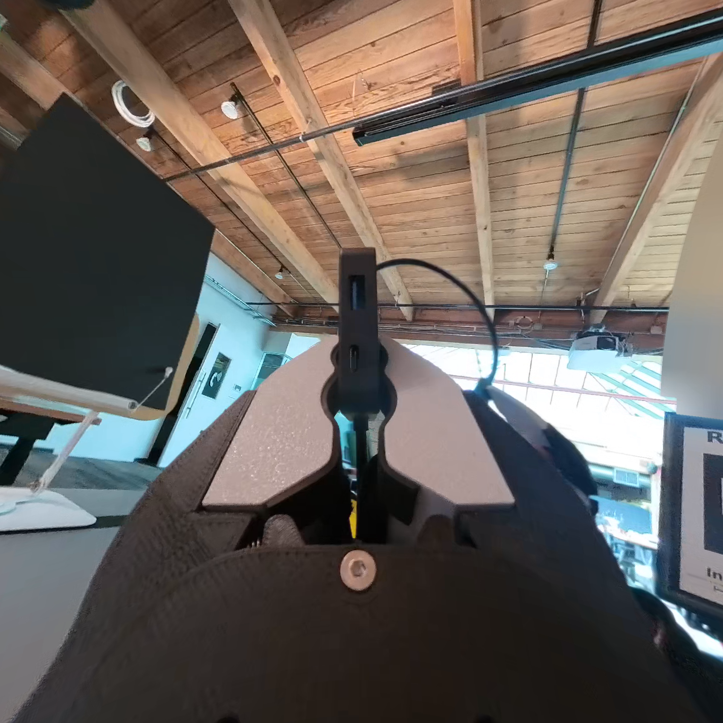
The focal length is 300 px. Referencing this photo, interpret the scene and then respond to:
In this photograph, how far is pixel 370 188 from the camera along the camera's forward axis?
3.128 m

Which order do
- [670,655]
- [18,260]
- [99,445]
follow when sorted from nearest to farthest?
1. [670,655]
2. [18,260]
3. [99,445]

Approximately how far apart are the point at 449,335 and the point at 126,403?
470.2 cm

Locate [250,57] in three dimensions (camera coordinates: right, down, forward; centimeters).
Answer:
(-83.3, -229.1, 228.5)

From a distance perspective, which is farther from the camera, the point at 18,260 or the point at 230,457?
the point at 18,260

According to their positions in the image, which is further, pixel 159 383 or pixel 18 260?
pixel 159 383

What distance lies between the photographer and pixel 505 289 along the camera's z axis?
403.5cm

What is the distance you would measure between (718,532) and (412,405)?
0.676 m

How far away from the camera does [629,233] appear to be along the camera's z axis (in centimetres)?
270.9

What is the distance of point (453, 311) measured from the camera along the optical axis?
4.852 meters

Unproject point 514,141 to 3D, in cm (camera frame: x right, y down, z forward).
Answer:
(118.6, -170.8, 235.0)

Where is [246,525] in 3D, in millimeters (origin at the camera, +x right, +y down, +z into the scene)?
(-23, 32, 60)

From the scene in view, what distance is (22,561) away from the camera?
29.2 cm

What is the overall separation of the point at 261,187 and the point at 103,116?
5.353 feet

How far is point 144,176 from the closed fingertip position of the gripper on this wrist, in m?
0.671

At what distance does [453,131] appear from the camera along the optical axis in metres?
2.406

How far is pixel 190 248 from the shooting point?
0.620 m

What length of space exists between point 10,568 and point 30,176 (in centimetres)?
47.4

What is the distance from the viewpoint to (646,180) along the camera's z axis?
2.359 meters

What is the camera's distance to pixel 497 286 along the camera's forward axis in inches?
159.74

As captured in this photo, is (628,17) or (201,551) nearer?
(201,551)

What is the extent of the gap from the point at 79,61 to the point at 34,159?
380.8 cm

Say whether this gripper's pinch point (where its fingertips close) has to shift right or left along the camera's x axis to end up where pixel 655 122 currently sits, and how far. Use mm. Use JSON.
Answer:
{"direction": "right", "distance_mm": 1961}

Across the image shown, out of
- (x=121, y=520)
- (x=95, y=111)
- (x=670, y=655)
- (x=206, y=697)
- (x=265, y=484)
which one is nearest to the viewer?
(x=206, y=697)

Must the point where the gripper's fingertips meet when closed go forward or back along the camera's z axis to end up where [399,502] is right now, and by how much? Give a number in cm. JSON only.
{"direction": "back", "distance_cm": 7.2}

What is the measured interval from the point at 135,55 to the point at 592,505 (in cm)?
381.7

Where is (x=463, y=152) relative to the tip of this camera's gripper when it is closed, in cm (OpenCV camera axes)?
(85.3, -173.7, 239.4)
